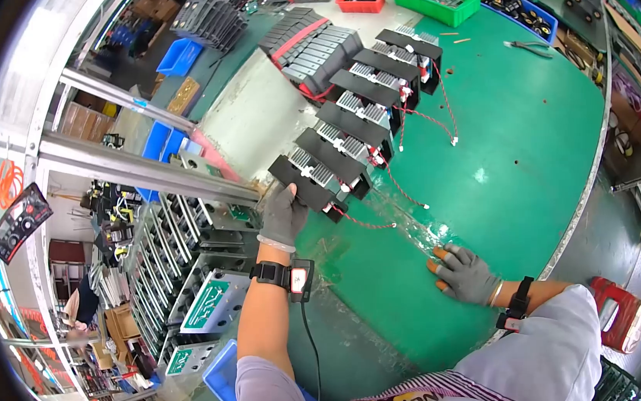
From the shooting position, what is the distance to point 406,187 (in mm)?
456

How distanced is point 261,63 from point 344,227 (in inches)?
23.85

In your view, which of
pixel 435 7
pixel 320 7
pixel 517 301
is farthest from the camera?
pixel 320 7

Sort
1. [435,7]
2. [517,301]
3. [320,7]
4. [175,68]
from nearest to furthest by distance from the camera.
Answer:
[517,301], [435,7], [320,7], [175,68]

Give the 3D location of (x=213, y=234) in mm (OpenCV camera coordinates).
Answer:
(-251, 78, 510)

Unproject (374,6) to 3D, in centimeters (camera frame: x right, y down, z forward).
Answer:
(14.8, -58.1, 51.7)

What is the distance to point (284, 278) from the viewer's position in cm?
35.9

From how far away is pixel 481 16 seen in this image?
398 mm

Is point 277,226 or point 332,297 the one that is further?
point 332,297

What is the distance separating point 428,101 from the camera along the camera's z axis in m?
0.459

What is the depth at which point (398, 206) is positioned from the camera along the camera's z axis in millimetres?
460

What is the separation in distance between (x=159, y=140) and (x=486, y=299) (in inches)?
45.95

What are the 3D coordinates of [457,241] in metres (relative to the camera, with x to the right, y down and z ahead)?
(0.268, 0.079, 0.405)

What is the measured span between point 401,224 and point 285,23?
0.561 metres

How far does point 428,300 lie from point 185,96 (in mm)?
1089

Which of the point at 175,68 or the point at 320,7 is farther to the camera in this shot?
the point at 175,68

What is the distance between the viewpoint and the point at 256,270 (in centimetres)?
35.9

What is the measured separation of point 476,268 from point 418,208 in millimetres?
165

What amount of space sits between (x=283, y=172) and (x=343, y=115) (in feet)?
0.485

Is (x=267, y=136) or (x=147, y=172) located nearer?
(x=147, y=172)

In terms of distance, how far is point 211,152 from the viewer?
0.701 m

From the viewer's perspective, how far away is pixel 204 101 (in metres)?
0.775

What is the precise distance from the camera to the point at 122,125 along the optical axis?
3.985ft
